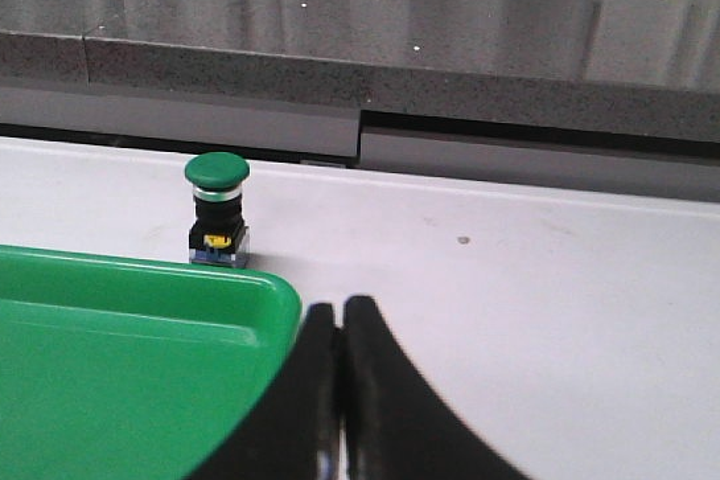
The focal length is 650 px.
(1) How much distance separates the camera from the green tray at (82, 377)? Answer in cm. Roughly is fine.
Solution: 33 cm
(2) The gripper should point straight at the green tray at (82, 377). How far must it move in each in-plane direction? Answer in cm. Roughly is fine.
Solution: 13 cm to the left and 15 cm down
